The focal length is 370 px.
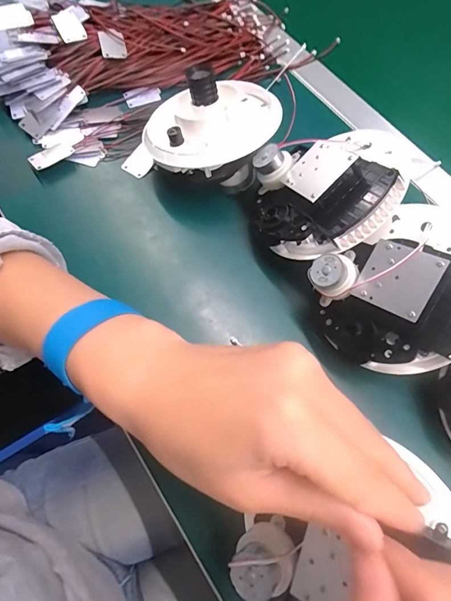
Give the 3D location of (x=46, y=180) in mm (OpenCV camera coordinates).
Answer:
(-173, -116, 360)

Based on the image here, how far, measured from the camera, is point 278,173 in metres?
0.306

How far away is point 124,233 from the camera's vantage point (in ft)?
1.106

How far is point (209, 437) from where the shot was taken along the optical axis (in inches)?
5.09

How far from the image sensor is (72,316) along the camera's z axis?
7.24 inches

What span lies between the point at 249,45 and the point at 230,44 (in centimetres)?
2.3

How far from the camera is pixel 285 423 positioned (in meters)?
0.120

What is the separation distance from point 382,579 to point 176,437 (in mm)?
85

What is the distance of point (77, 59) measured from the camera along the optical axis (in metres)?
0.378

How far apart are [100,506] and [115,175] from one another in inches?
12.39

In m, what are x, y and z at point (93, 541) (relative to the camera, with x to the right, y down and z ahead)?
(-0.122, 0.223, 0.346)

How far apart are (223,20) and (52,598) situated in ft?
1.873

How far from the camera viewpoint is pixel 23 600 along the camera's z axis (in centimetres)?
27.1

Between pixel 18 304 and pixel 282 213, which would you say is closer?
pixel 18 304

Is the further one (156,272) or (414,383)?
(156,272)

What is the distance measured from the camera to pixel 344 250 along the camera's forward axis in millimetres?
276

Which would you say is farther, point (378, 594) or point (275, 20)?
point (275, 20)

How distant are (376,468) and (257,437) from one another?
4.9cm

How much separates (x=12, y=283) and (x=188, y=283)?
14.8 centimetres

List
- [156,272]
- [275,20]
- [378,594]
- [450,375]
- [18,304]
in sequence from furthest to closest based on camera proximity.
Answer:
[275,20], [156,272], [450,375], [18,304], [378,594]

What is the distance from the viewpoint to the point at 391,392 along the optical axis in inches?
11.49

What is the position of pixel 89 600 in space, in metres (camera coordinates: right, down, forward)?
(-0.105, 0.232, 0.289)

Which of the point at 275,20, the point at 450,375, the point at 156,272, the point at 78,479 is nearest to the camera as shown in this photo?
the point at 450,375
